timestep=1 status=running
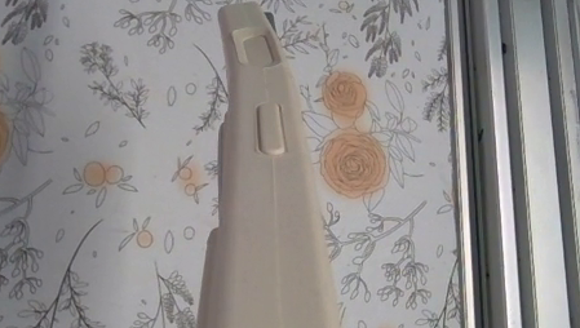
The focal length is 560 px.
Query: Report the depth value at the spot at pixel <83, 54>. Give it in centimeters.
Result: 29.5 centimeters
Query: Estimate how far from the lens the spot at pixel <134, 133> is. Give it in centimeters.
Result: 29.2 centimeters
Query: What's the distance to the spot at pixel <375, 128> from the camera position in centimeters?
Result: 32.5 centimeters
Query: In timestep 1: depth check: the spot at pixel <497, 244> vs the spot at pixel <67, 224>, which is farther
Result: The spot at pixel <497, 244>
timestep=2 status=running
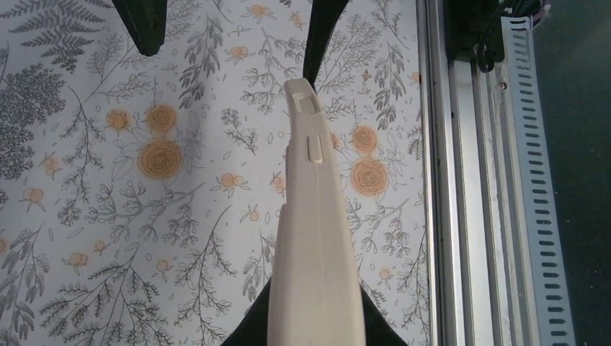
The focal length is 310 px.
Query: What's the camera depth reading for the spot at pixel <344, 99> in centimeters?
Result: 33.5 centimeters
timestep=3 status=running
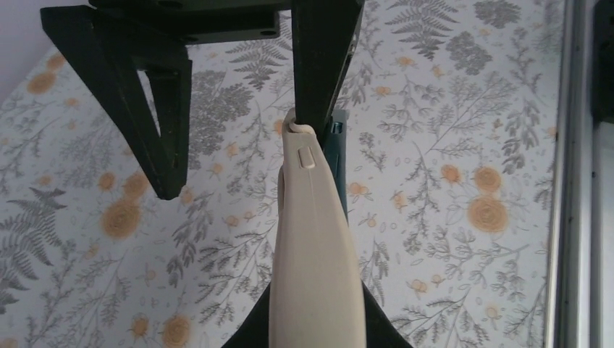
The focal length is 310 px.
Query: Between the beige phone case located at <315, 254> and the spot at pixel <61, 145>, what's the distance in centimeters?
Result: 47.1 centimeters
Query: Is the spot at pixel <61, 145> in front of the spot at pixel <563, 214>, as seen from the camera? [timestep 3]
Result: Nope
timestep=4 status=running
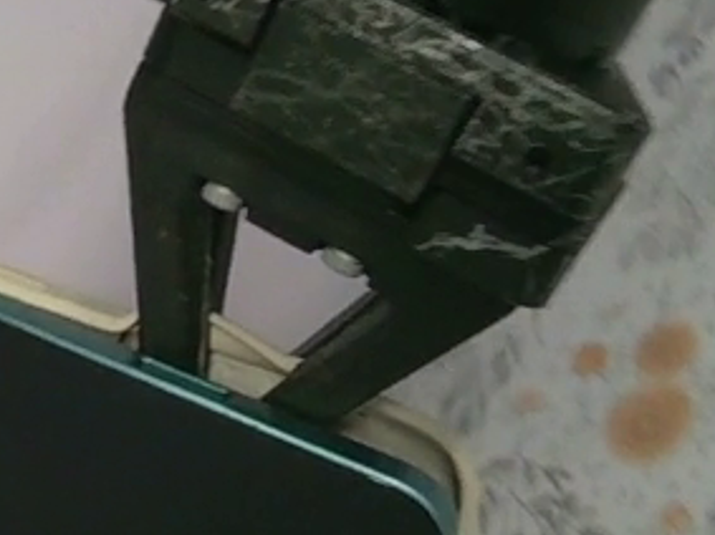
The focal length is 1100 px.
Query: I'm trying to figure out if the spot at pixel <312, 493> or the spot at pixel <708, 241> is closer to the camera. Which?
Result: The spot at pixel <312, 493>
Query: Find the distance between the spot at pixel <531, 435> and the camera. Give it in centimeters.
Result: 56.6 centimeters
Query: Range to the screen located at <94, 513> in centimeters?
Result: 19.8 centimeters
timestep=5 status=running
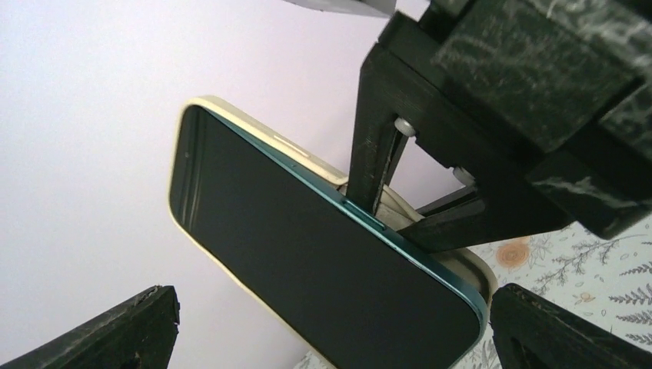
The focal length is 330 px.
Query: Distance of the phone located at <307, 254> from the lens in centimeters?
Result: 13.5 centimeters
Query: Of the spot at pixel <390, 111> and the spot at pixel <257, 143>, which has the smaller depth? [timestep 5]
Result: The spot at pixel <390, 111>
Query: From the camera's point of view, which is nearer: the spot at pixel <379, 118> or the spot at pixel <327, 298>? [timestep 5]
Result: The spot at pixel <379, 118>
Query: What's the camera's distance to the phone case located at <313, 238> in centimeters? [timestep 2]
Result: 6.5 centimeters
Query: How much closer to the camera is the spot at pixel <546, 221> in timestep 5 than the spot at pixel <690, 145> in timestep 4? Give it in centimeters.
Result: 55.8 centimeters
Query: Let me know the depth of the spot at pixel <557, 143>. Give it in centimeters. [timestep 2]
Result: 36.1 centimeters
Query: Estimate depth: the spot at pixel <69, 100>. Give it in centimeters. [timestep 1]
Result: 28.8 centimeters
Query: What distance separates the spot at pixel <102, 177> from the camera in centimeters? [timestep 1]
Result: 28.3 centimeters
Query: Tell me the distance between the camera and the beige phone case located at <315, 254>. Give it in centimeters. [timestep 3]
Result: 5.9 centimeters
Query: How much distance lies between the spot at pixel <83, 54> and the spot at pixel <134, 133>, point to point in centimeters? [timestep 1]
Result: 5.2 centimeters
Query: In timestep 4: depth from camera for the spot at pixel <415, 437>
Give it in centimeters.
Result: 20.0 centimeters
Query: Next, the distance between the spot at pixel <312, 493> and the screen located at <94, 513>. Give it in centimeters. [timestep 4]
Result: 4.2 centimeters
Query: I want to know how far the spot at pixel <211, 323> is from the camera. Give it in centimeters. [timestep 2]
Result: 26.5 centimeters
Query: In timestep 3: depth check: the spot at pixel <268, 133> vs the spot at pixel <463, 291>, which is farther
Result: The spot at pixel <268, 133>
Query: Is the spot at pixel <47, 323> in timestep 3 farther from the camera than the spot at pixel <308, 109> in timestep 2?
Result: Yep
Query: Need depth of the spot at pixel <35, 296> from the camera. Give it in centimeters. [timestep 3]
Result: 32.5 centimeters
